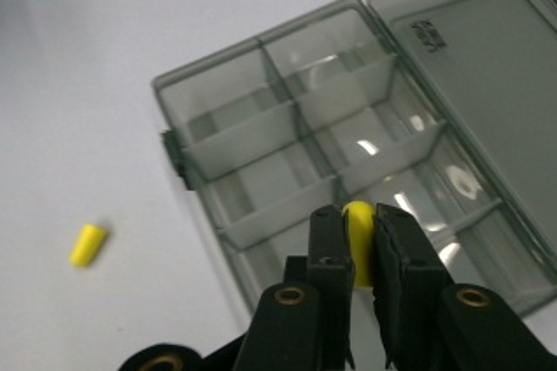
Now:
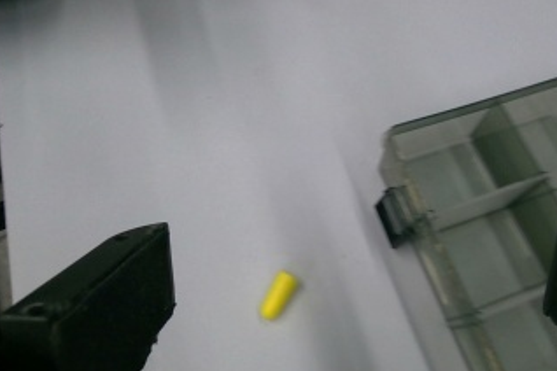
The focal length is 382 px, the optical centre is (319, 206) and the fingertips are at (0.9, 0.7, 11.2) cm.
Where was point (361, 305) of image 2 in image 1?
[164, 243]
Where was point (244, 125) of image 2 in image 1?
[65, 101]
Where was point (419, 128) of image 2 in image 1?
[186, 79]
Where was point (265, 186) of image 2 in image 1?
[81, 153]
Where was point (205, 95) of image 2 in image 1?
[31, 79]
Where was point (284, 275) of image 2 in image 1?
[88, 227]
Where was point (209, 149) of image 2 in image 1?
[32, 127]
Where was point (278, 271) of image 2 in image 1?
[83, 224]
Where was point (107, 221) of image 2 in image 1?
out of view
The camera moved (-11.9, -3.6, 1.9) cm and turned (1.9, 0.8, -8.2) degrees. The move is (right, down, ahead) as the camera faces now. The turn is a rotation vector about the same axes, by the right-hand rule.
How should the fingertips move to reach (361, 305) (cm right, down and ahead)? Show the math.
Match in image 1: (164, 243)
Lens distortion: small
Corrected for the turn = (164, 243) rotated by (-1.9, -0.8, 8.2) degrees = (153, 233)
Shift in x = 153 - 361 = -208 px
Pixels from centre = 153 - 319 = -166 px
Depth = (focal length × move right - pixels from centre × move ahead) / shift = (382 × (-11.9) - (-166) × 1.9) / (-208) = (-4545.8 - (-315.4)) / (-208) = -4230.4 / (-208) = 20.3 cm
Right of the camera = (x - centre x) × depth / focal length = (361 - 319) × 20.3 / 382 = 2.2 cm
Down from the camera = (y - centre y) × depth / focal length = (305 - 206) × 20.3 / 382 = 5.3 cm
From the fingertips = (right, down, depth) - fingertips = (2.2, 5.3, 20.3) - (0.9, 0.7, 11.2) = (1.3, 4.6, 9.1) cm
Between the fingers? no
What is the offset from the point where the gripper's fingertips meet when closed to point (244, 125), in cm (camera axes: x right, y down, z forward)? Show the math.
Match in image 1: (65, 101)
Lens distortion: small
Corrected for the turn = (65, 101) rotated by (-1.9, -0.8, 8.2) degrees = (77, 78)
Shift in x = 77 - 244 = -167 px
Pixels from centre = 77 - 319 = -242 px
Depth = (focal length × move right - pixels from centre × move ahead) / shift = (382 × (-11.9) - (-242) × 1.9) / (-167) = (-4545.8 - (-459.8)) / (-167) = -4086 / (-167) = 24.5 cm
Right of the camera = (x - centre x) × depth / focal length = (244 - 319) × 24.5 / 382 = -4.8 cm
Down from the camera = (y - centre y) × depth / focal length = (125 - 206) × 24.5 / 382 = -5.2 cm
From the fingertips = (right, down, depth) - fingertips = (-4.8, -5.2, 24.5) - (0.9, 0.7, 11.2) = (-5.7, -5.9, 13.3) cm
Between the fingers? no
